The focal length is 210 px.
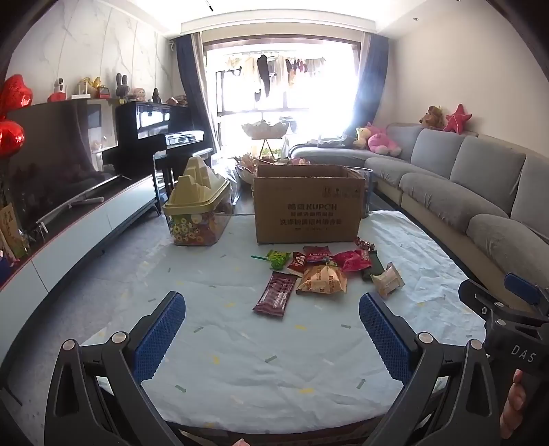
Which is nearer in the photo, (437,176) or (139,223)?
(437,176)

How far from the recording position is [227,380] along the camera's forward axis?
0.197 m

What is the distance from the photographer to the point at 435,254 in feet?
1.285

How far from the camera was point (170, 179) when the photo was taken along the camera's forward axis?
208.0 centimetres

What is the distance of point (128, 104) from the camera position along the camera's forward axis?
49.41 inches

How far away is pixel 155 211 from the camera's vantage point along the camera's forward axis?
1.824m

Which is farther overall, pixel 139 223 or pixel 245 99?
pixel 245 99

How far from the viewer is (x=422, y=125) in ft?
5.464

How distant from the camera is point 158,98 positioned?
165.9 cm

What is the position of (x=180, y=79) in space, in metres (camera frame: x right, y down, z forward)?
(-1.338, -2.247, 2.264)

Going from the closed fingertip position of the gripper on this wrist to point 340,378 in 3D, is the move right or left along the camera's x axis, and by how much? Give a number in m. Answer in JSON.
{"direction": "right", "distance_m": 0.079}

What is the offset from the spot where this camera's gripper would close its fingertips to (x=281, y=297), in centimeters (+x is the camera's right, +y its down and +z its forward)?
(1.5, 6.3, 18.2)

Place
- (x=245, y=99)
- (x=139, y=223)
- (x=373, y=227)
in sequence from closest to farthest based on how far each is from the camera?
1. (x=373, y=227)
2. (x=139, y=223)
3. (x=245, y=99)

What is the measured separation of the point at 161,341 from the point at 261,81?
3.683m

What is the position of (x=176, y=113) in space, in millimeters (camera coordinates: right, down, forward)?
(-1207, -1516, 2154)

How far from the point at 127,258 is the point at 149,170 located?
83.8 centimetres

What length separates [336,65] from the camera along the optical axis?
2614mm

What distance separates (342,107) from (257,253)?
3.823m

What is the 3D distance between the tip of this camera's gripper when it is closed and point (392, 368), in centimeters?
8.6

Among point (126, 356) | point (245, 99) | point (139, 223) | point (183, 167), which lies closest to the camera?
point (126, 356)

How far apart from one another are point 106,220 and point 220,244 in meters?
1.105

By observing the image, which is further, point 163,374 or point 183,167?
point 183,167

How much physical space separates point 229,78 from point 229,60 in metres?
0.756

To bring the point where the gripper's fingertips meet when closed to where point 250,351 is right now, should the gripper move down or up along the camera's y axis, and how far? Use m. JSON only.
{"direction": "down", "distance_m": 0.114}

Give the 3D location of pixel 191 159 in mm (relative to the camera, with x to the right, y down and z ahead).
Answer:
(-195, -181, 465)

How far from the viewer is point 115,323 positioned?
25.1 cm

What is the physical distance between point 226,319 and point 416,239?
1.602ft
